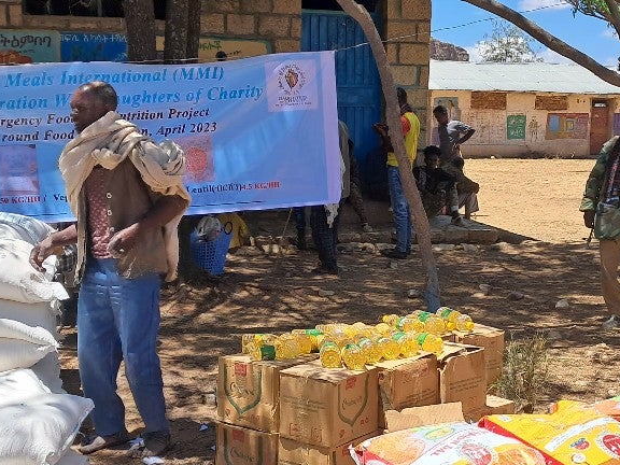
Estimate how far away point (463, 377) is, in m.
4.312
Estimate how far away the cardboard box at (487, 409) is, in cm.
461.3
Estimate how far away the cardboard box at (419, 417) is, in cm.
380.3
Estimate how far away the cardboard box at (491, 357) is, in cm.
468.8
